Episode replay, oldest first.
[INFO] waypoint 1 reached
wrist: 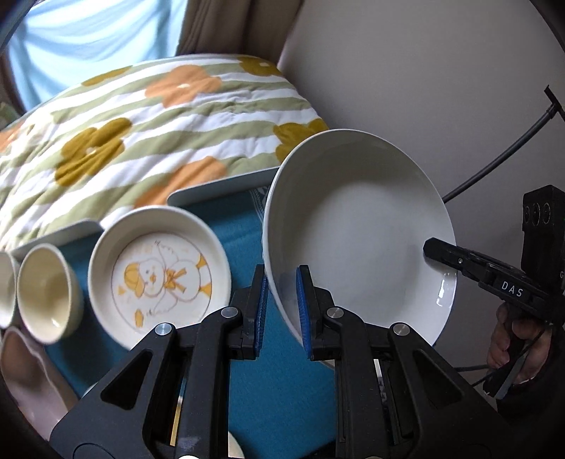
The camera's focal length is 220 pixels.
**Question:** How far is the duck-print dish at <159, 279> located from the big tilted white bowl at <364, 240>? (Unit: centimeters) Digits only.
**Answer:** 22.6

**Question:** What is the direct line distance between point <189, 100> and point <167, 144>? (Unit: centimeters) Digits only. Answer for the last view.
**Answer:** 23.4

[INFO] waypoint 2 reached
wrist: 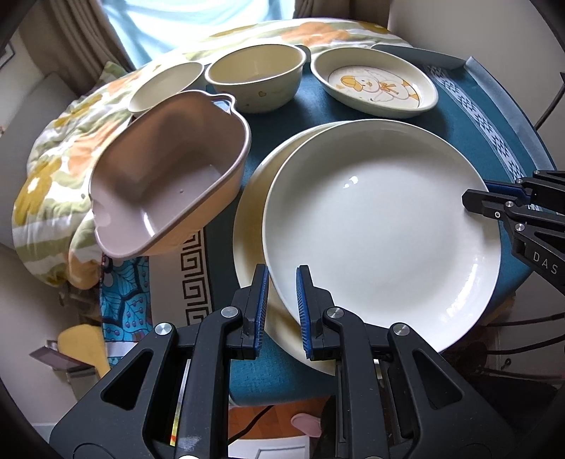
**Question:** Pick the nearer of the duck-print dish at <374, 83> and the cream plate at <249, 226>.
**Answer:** cream plate

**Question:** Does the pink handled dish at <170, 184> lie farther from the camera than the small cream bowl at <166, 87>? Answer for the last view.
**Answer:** no

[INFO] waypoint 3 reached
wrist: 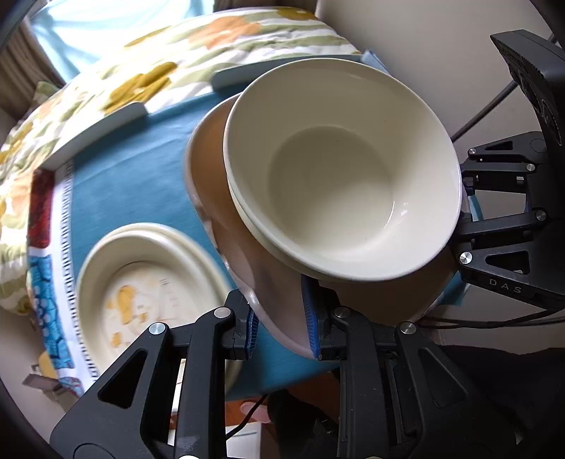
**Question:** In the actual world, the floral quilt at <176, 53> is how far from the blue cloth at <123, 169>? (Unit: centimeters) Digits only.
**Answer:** 67.0

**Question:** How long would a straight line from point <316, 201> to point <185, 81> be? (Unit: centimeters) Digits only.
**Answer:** 61.8

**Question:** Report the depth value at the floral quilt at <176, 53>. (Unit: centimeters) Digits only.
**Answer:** 56.9

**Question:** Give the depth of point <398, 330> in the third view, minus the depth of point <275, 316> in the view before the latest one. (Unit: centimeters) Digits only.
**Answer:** -5.2

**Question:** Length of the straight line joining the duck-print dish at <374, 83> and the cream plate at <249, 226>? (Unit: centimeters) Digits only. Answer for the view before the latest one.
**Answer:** 26.6

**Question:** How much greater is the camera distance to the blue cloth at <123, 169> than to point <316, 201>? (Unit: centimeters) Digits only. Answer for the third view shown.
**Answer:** 10.9

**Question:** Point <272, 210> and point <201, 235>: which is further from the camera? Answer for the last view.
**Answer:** point <201, 235>

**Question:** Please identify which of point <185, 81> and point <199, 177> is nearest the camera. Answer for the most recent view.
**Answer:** point <199, 177>

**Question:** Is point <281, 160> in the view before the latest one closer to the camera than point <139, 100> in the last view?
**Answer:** yes

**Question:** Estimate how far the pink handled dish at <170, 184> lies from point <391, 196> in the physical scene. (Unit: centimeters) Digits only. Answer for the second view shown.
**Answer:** 21.2

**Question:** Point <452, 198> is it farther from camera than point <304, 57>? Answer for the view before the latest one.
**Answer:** no

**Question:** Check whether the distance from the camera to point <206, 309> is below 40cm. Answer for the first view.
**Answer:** yes

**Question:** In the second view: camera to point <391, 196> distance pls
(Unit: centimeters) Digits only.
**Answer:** 15.6

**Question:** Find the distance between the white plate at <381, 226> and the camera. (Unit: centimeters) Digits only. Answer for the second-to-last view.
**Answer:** 15.0

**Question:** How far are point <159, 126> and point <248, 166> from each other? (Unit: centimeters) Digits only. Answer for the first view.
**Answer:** 30.5

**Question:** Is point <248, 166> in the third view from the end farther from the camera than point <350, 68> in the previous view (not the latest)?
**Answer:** yes

